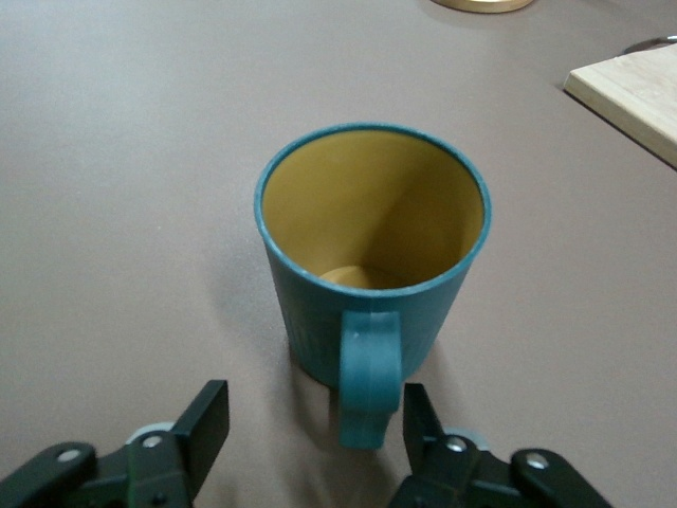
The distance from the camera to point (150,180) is 0.285m.
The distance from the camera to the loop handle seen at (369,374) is 0.118m.
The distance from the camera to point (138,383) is 0.199m.
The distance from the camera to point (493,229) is 0.262m.
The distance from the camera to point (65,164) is 0.294m.
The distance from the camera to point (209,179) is 0.286m.
